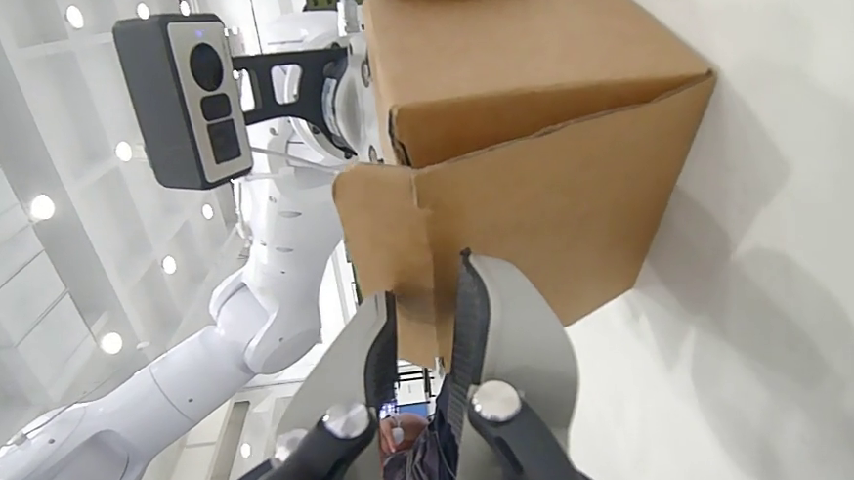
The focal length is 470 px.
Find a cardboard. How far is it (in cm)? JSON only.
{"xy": [540, 113], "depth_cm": 11.0}
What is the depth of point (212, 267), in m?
7.00
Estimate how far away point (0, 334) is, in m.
4.03
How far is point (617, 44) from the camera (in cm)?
11.4
